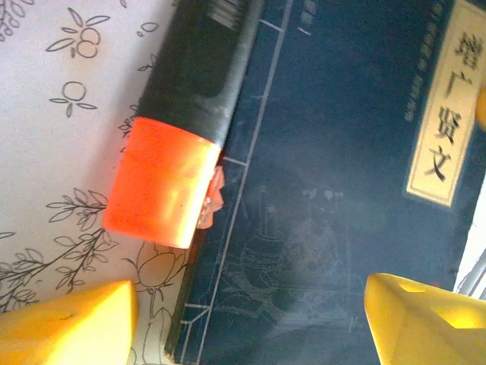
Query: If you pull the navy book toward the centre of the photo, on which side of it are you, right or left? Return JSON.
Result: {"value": "left"}
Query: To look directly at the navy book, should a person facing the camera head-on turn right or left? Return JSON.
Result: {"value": "left"}
